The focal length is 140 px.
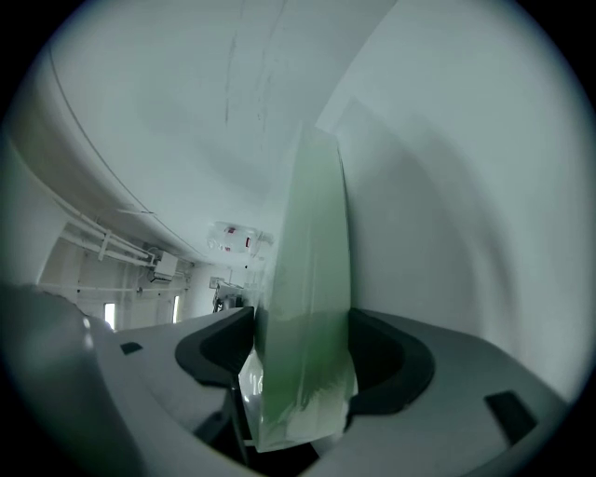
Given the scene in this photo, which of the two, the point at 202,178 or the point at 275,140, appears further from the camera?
the point at 202,178

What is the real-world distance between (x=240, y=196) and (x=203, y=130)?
1.602 ft

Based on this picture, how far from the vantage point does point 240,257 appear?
297.7cm

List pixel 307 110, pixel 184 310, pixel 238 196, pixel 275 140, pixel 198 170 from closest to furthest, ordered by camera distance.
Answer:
1. pixel 307 110
2. pixel 275 140
3. pixel 198 170
4. pixel 238 196
5. pixel 184 310

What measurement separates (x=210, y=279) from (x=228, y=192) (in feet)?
15.65

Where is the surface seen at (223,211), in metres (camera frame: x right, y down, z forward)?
(-0.645, -0.219, 1.097)

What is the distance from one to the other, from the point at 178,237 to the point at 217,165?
201.5 centimetres

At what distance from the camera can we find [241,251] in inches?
56.70

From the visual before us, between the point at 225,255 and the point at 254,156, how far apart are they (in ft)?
9.12

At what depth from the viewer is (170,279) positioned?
8.888 ft

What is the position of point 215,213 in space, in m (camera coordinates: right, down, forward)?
(-0.746, -0.206, 1.140)

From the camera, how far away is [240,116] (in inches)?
15.94

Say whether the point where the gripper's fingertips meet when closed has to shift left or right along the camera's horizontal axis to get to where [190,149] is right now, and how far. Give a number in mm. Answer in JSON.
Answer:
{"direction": "left", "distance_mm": 521}

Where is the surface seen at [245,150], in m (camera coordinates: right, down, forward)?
(-0.244, -0.393, 0.558)

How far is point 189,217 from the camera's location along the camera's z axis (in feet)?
3.98

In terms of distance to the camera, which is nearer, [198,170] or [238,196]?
[198,170]

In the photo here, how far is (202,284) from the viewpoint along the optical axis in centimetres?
423.8

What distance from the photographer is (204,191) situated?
0.84m

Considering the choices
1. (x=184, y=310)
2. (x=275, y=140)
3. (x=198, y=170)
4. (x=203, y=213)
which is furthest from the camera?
(x=184, y=310)

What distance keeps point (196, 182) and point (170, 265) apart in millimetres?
3159

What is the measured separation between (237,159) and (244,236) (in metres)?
0.92

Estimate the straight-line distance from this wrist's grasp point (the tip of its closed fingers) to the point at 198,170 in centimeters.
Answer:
89.6

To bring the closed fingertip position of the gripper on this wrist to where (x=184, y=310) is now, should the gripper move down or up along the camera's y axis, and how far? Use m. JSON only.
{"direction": "down", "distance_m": 2.497}

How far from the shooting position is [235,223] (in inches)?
51.68

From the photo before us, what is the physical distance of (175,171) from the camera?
641mm

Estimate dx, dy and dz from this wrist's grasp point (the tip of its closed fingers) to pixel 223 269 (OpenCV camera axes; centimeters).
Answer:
(-272.8, 112.9, 452.1)
